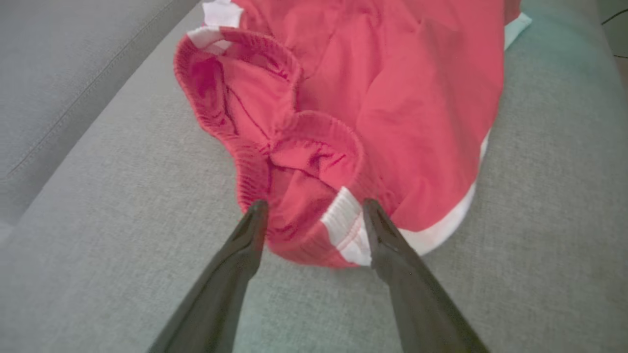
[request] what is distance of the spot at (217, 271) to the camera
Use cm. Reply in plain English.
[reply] Somewhere near 7.0 centimetres.
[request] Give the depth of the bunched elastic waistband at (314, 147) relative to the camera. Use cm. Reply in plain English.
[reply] It's 13.9 centimetres away.
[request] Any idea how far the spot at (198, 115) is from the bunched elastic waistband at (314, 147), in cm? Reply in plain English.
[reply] It comes to 7.6 centimetres.
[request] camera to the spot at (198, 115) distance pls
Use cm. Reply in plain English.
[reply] About 14.9 centimetres.
